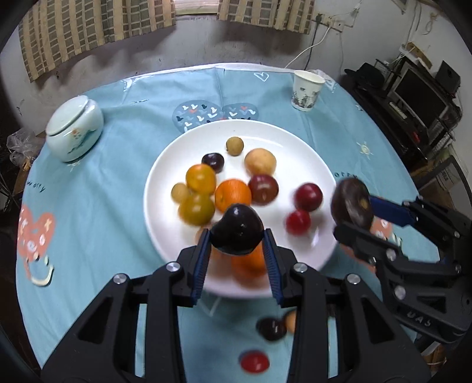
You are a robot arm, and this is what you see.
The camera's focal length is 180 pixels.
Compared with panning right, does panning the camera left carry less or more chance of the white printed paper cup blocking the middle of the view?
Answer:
less
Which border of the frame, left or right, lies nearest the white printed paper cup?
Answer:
right
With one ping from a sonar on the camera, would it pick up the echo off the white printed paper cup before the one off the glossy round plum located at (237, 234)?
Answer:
no
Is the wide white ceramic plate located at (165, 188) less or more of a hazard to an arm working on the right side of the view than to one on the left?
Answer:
less
